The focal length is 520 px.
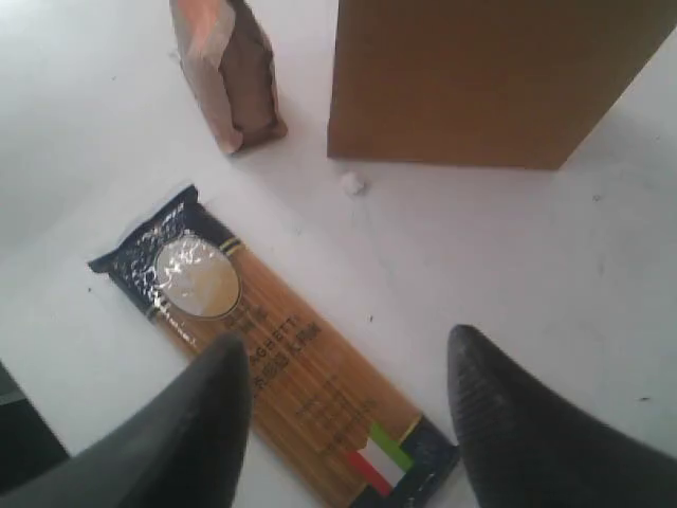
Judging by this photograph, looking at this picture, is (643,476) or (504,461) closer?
(643,476)

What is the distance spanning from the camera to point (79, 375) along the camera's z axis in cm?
38.2

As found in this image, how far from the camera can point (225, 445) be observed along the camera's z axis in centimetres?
10.1

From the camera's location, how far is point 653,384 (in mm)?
391

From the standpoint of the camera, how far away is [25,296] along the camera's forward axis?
0.41 m

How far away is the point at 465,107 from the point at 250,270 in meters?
0.21

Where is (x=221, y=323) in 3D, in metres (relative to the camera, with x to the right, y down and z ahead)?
(-0.083, 0.066, 0.377)

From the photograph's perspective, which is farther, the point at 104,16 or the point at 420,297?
the point at 104,16

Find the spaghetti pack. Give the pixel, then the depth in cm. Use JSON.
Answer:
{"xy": [287, 364], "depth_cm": 36.6}

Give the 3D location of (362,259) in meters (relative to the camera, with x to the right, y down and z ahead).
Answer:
(0.021, 0.023, 0.430)

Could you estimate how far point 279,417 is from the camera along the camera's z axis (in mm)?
353

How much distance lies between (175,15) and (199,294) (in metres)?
0.23

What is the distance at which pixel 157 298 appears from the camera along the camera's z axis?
0.39 metres

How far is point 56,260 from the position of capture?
41.9 centimetres

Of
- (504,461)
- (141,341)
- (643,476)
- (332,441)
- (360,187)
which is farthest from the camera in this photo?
(360,187)

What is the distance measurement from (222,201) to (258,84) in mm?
106

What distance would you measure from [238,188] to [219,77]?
0.11 m

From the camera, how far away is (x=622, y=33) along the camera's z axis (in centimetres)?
32.0
